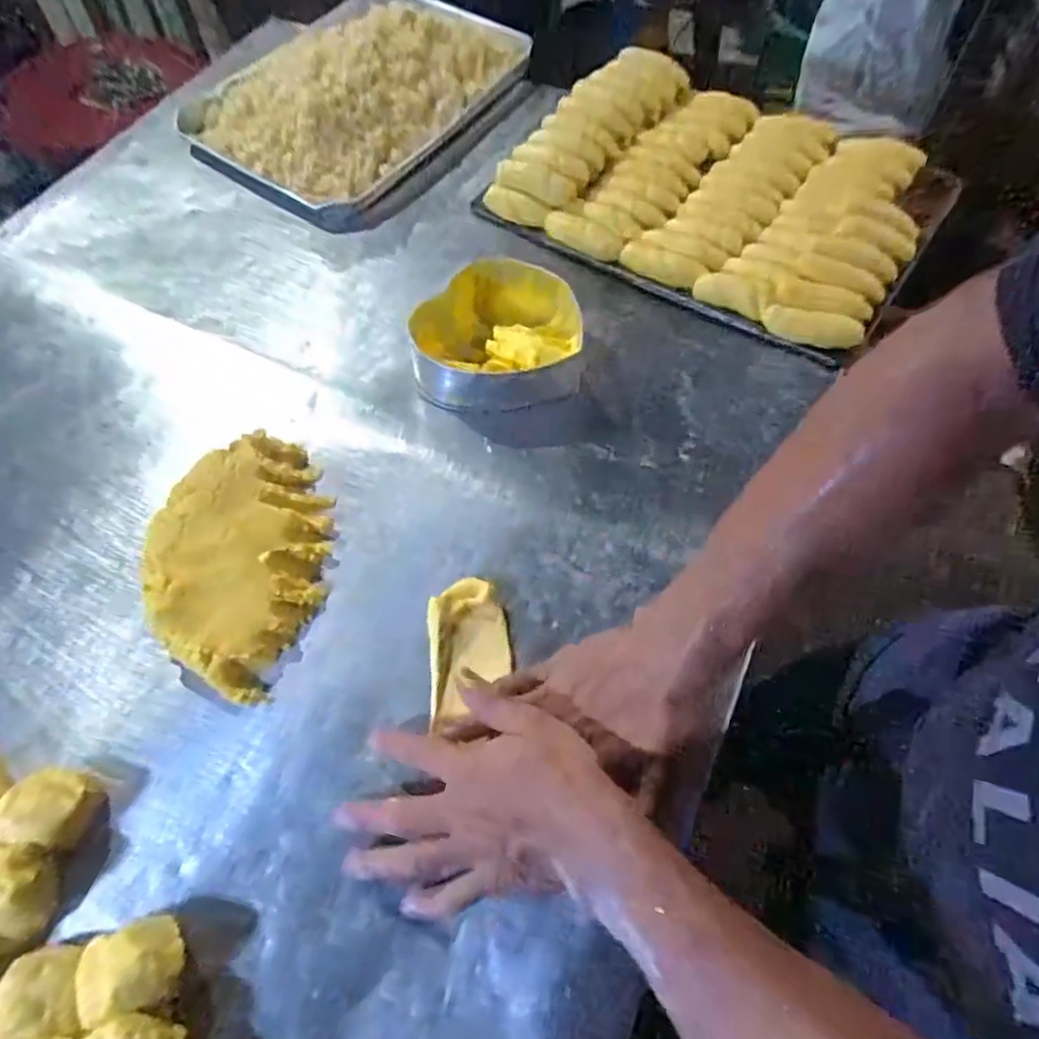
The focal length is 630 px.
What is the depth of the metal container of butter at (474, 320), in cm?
60.9
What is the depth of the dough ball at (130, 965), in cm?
38.1
